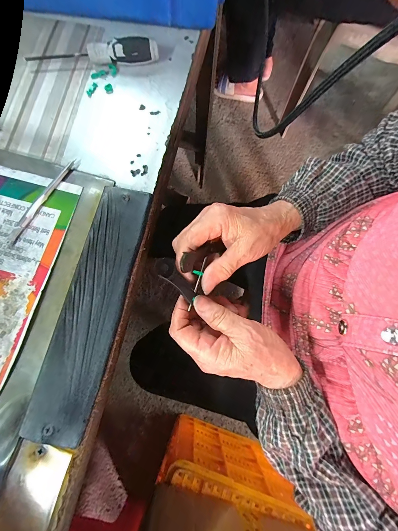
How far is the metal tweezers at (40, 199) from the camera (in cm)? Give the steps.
Edge pixels: (73, 160), (9, 242)
Actual size parallel to the image plane ≈ 10.6 cm
Size in pixels = sqrt((73 - 9)^2 + (242 - 160)^2) = 104 px
Focal length ≈ 230 px
Distance = focal length * actual size / size in pixels = 230 * 10.6 / 104 = 23.4 cm
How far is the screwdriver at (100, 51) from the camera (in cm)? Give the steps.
Edge pixels: (25, 57), (159, 56)
Actual size parallel to the image plane ≈ 15.5 cm
Size in pixels = sqrt((159 - 25)^2 + (57 - 56)^2) = 134 px
Distance = focal length * actual size / size in pixels = 230 * 15.5 / 134 = 26.6 cm
